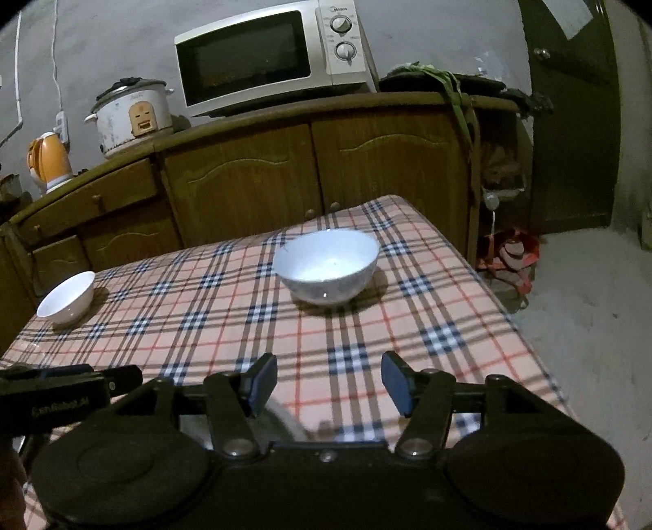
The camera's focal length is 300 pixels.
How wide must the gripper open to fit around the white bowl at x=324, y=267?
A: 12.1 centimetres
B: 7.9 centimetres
A
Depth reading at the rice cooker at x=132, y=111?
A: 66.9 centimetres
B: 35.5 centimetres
A
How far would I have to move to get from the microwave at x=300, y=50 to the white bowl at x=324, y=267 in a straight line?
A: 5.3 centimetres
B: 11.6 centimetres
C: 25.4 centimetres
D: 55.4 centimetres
D
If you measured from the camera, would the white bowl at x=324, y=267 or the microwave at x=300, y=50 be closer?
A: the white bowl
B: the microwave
A
